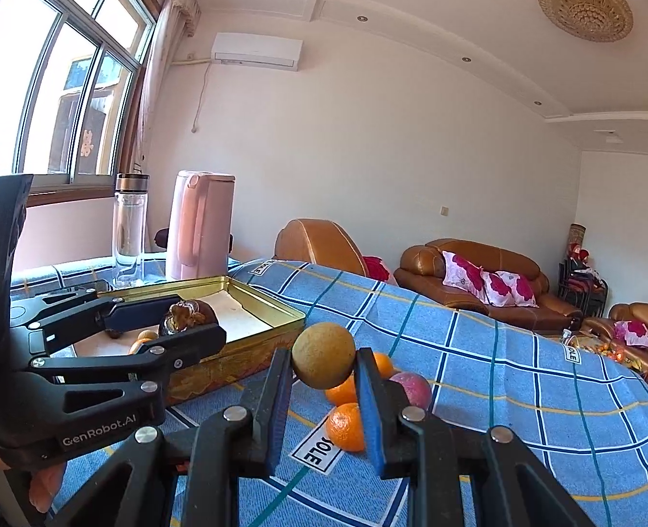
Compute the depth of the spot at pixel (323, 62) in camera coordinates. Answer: The depth is 2.32 m.
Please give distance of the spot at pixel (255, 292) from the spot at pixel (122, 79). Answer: Best guess: 2.41 m.
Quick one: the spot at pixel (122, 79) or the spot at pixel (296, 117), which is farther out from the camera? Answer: The spot at pixel (296, 117) is the farther one.
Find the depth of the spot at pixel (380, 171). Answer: Roughly 2.67 m from the viewpoint.
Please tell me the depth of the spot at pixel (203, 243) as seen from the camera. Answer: The camera is 0.53 m from the spot at pixel (203, 243).
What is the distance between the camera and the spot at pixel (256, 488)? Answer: Roughly 0.17 m from the viewpoint.
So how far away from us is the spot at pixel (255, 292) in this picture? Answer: That's 0.45 m.
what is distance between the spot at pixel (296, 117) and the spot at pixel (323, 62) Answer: I'd say 0.64 m.
